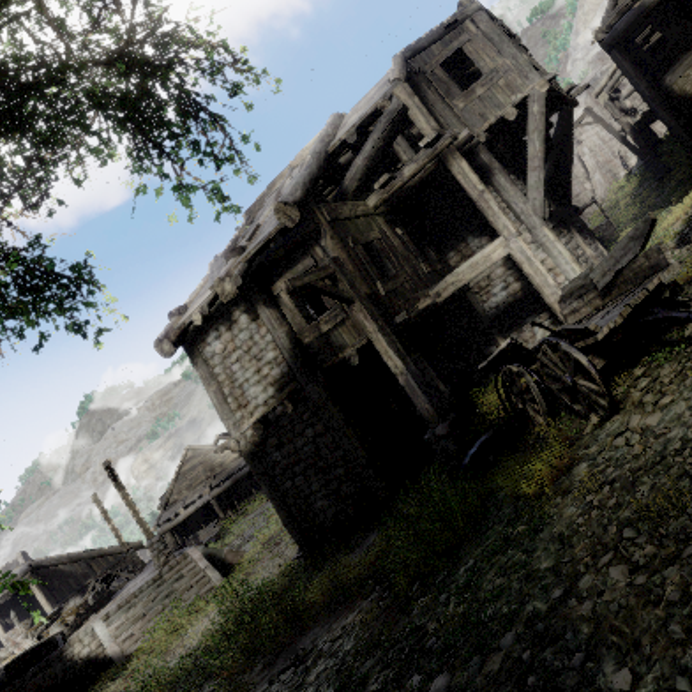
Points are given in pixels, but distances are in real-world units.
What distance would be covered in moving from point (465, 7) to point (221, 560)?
69.9ft

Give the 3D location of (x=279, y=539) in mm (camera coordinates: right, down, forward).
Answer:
(-2376, 7166, 22647)

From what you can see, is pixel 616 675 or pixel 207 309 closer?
pixel 616 675

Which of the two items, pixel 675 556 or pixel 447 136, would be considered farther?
pixel 447 136

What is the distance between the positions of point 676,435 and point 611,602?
6.26 feet

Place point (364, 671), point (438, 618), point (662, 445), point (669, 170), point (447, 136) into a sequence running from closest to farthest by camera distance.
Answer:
point (662, 445) < point (438, 618) < point (364, 671) < point (447, 136) < point (669, 170)

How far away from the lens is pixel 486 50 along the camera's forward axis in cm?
1338

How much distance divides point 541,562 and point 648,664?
6.10 ft

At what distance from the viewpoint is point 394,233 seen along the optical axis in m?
13.7

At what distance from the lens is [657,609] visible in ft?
11.7

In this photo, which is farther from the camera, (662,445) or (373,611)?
(373,611)

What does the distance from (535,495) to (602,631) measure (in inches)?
99.8

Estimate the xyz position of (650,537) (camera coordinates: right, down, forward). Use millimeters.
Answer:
(2275, 1397, 4191)

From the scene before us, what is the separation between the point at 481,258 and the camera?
12537 millimetres

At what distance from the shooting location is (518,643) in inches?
174

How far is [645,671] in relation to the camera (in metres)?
3.27

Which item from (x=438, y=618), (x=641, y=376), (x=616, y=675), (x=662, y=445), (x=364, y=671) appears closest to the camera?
(x=616, y=675)

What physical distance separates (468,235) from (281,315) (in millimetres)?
5680

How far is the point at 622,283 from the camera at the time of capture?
766 centimetres

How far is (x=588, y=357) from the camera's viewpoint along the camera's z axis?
685cm

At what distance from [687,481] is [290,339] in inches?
362

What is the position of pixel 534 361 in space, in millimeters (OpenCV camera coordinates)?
(2802, 184, 8194)

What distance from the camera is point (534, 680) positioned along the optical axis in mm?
3945
